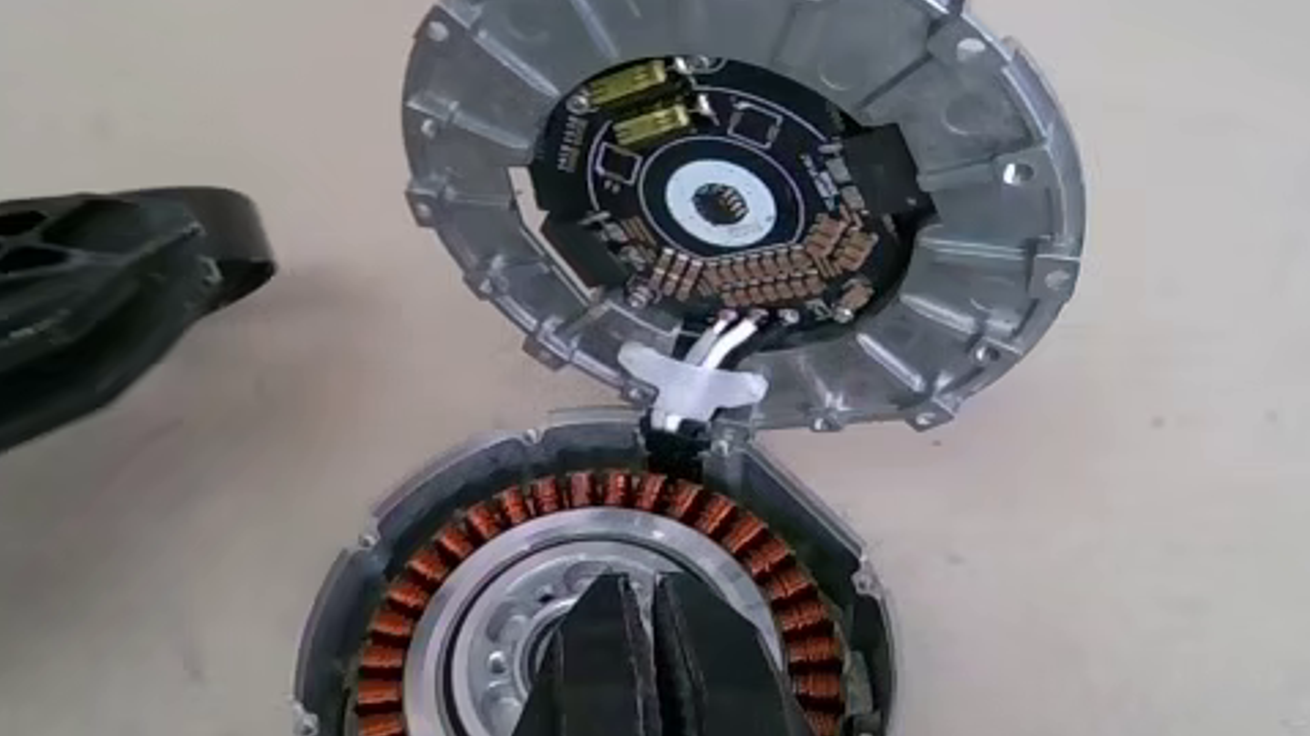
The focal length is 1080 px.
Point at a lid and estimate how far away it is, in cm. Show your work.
Position in the image: (726, 149)
Edge pixels: (411, 161), (1078, 161)
Size in pixels = 1078 - 411 = 667 px
Actual size ≈ 8.7 cm
Depth = focal length * actual size / size in pixels = 1080 * 8.7 / 667 = 14.1 cm
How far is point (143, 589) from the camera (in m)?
0.208
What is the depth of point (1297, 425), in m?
0.200
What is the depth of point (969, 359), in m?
0.146
